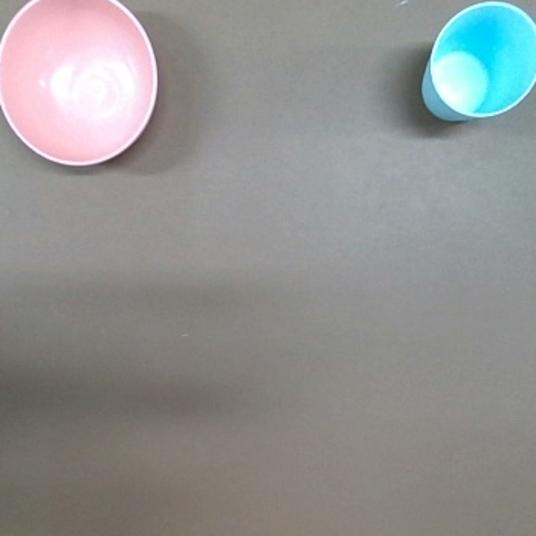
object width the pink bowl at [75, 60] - 5.1 inches
